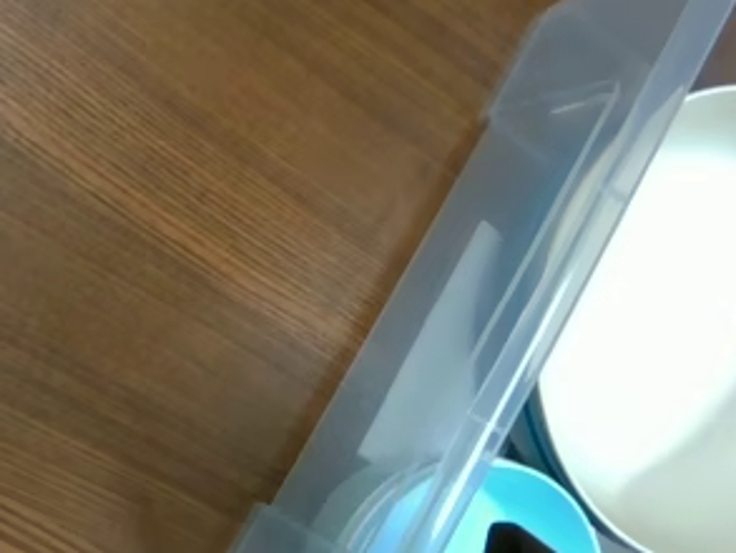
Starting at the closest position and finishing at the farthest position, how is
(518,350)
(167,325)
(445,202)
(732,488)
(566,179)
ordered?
(518,350), (566,179), (167,325), (445,202), (732,488)

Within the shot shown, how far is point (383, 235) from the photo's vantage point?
377mm

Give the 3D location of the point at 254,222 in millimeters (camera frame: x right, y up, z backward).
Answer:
(-49, 23, -349)

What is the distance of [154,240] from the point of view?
1.079 feet

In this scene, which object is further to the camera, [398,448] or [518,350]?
[398,448]

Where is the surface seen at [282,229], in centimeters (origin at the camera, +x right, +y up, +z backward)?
(-3.8, 2.0, -35.5)

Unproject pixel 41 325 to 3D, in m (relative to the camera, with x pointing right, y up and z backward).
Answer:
(-0.130, -0.020, -0.309)

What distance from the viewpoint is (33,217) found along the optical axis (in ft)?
1.006

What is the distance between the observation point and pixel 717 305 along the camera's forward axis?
419 mm

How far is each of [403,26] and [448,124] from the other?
0.050 meters

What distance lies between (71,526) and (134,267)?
4.27 inches

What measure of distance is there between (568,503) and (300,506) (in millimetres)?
106

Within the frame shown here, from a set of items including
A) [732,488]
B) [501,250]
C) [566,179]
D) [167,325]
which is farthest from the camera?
[732,488]

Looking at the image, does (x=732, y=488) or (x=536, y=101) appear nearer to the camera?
(x=536, y=101)

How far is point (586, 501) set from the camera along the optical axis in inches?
13.37

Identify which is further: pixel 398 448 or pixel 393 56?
pixel 393 56

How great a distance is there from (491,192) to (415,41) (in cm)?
9.8

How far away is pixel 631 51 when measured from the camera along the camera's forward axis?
286 millimetres

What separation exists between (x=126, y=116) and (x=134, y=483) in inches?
5.97

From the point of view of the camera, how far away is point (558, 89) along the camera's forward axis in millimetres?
327

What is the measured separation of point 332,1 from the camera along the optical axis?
1.193 ft

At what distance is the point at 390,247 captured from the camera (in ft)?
1.245

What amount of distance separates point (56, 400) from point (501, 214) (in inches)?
7.32
